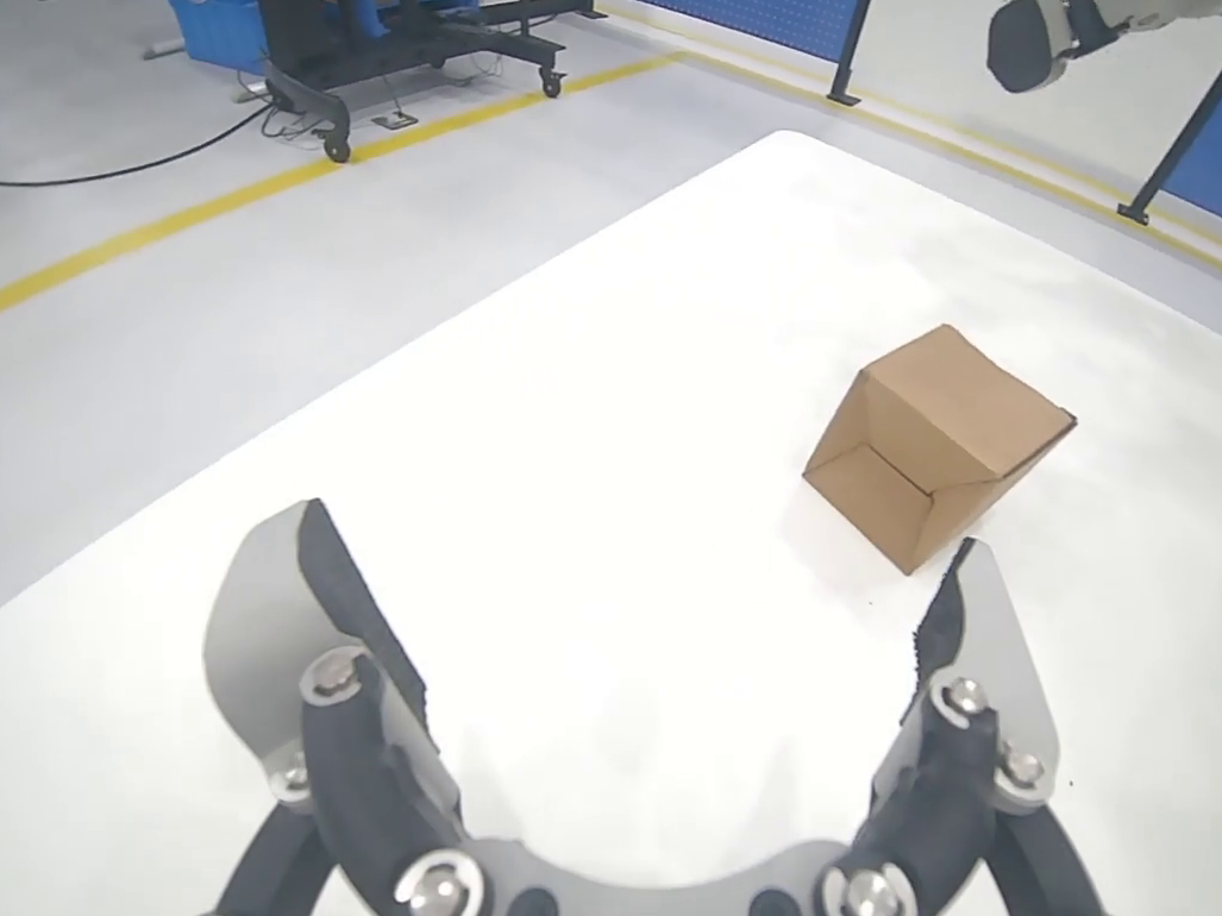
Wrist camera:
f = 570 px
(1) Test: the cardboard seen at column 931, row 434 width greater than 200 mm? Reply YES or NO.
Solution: NO
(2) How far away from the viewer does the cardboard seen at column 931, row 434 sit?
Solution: 0.256 m
